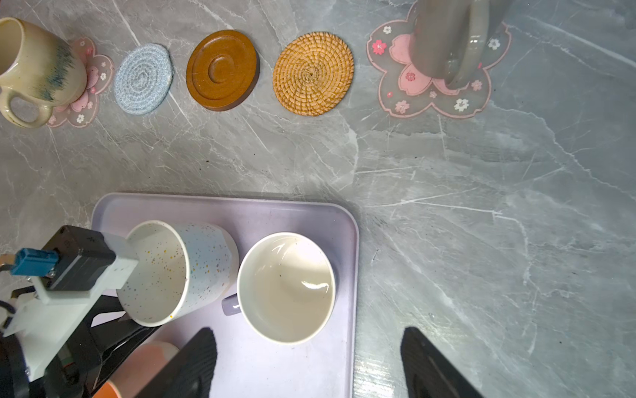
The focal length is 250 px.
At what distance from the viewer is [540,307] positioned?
25.2 centimetres

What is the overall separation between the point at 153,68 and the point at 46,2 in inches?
12.65

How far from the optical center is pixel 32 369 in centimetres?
16.3

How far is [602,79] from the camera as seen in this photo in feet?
0.87

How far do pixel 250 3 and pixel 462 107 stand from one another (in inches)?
12.59

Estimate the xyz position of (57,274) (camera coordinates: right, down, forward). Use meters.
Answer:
(-0.175, 0.047, 0.160)

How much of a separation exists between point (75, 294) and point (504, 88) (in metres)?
0.43

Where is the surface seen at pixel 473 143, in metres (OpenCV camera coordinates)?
(0.170, -0.057, 0.281)

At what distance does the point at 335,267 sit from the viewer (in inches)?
11.33

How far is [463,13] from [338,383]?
0.35 m

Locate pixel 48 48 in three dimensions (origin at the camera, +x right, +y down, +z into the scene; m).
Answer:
(-0.376, -0.197, 0.329)

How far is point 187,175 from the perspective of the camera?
34.3cm

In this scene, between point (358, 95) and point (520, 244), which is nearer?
point (520, 244)

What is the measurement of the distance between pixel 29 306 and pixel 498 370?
1.299ft

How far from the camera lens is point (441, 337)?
264 mm

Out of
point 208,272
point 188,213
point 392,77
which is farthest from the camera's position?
point 188,213

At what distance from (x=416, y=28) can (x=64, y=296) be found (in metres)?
0.37

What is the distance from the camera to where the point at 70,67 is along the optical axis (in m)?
0.35

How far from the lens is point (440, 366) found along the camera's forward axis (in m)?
0.07

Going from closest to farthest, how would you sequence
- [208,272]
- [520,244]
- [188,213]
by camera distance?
[208,272] < [520,244] < [188,213]

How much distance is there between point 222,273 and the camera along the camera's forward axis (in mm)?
261

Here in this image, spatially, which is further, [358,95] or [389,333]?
[358,95]

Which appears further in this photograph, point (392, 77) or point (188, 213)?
point (188, 213)
